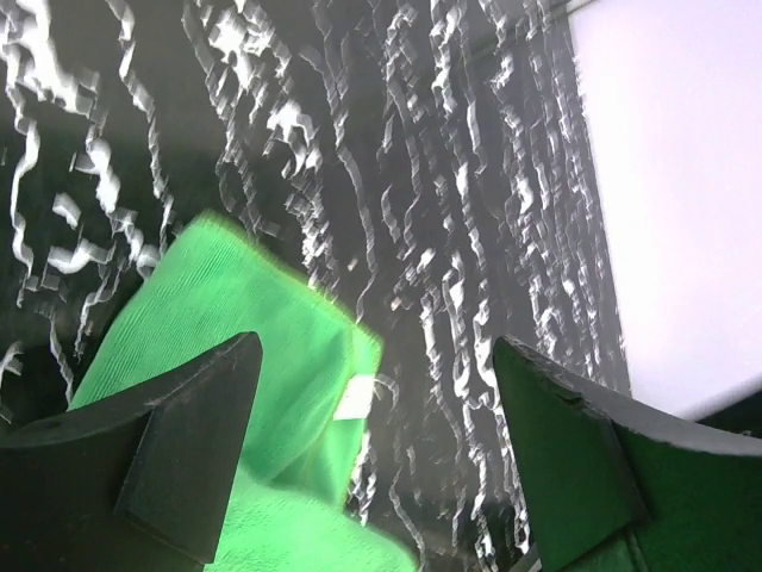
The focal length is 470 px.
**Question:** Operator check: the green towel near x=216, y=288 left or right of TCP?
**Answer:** Left

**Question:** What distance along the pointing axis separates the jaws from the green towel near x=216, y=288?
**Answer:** About 73 mm

